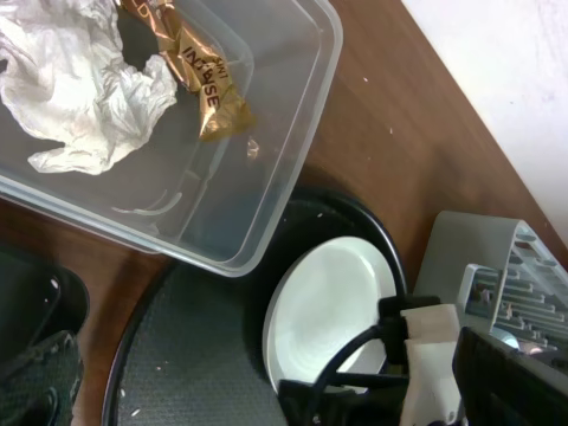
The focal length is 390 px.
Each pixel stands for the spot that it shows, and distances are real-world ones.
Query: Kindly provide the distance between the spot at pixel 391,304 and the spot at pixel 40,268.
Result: 22.8 cm
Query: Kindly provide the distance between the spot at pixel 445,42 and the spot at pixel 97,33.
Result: 44.7 cm
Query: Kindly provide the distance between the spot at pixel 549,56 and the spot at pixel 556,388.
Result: 53.9 cm
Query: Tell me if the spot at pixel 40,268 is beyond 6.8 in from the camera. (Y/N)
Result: Y
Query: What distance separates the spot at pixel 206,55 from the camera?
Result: 27.5 cm
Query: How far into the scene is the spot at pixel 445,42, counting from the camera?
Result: 51.4 cm
